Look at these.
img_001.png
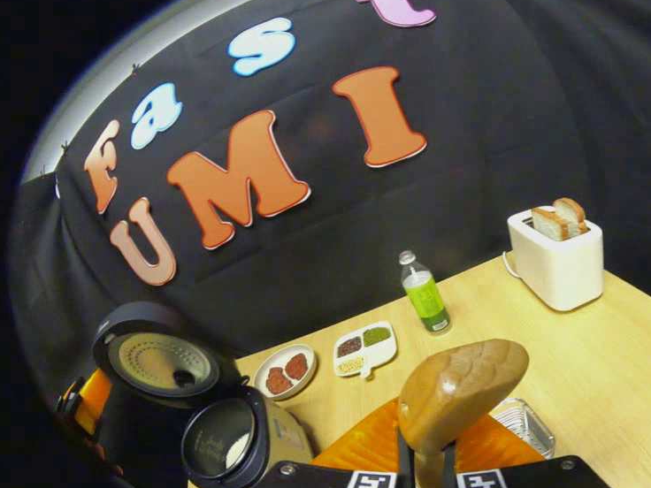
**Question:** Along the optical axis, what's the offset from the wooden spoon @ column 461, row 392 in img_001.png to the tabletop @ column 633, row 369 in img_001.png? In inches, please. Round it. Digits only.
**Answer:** 4

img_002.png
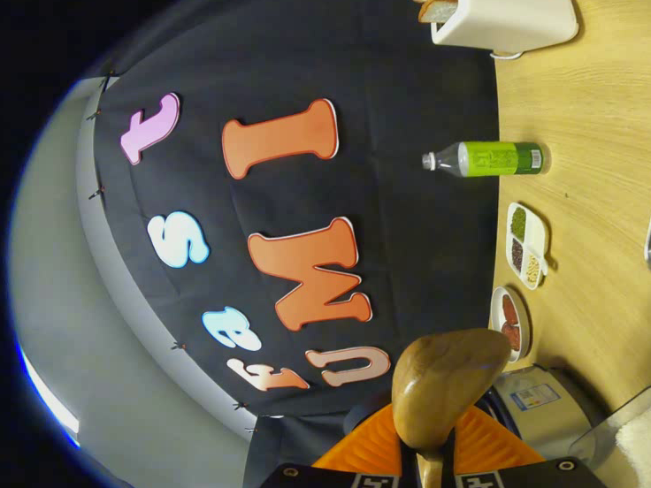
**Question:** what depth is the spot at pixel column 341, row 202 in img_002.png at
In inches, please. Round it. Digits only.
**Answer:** 27

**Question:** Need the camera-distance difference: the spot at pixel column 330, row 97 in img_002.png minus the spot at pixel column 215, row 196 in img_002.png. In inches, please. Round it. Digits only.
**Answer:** -6

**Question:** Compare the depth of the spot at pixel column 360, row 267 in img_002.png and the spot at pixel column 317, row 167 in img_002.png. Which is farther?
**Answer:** spot at pixel column 360, row 267 in img_002.png

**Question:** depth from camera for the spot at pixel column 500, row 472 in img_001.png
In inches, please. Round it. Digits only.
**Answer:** 2

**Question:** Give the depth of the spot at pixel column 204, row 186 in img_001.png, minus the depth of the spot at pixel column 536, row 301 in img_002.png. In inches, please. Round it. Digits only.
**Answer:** 11

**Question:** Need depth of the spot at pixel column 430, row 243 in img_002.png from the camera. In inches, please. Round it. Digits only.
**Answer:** 28

